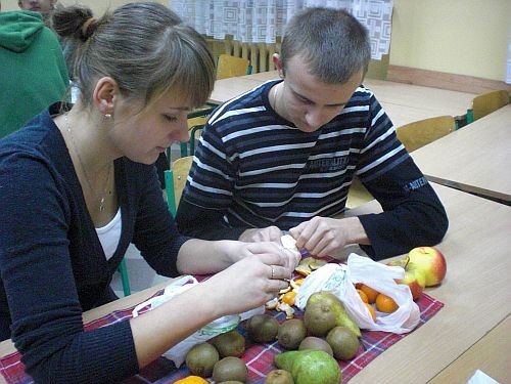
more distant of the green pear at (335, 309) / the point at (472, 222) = point at (472, 222)
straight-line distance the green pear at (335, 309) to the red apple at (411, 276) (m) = 0.20
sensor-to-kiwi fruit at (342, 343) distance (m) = 1.29
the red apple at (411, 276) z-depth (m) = 1.48
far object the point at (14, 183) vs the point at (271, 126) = point at (271, 126)
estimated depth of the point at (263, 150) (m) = 1.74
